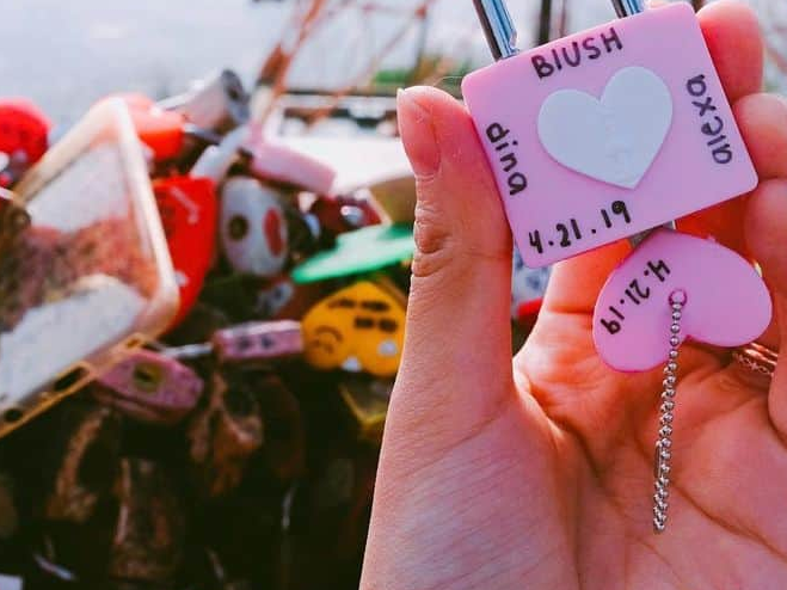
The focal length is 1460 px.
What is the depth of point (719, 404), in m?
0.290
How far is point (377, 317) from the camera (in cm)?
39.9
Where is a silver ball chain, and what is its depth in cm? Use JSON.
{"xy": [665, 417], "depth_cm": 27.1}
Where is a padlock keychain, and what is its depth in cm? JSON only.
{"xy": [616, 151], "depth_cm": 26.2}
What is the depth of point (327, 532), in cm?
39.8
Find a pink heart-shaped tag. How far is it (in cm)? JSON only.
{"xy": [650, 300], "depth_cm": 26.7}
